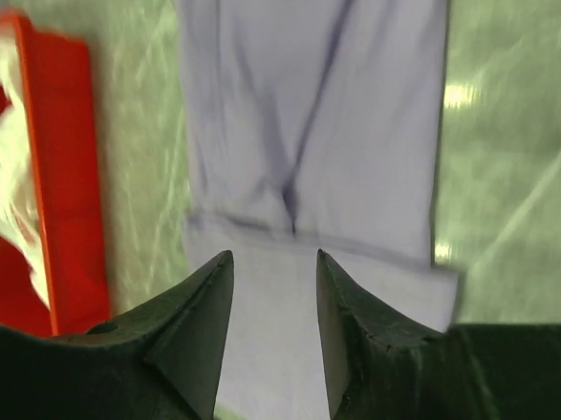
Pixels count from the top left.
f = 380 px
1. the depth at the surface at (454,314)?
243 mm
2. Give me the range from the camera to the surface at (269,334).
348 mm
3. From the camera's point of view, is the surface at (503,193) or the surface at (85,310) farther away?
The surface at (85,310)
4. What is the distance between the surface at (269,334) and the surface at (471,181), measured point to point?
221 mm
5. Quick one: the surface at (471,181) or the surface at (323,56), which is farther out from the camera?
The surface at (323,56)
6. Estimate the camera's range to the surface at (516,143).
207 mm
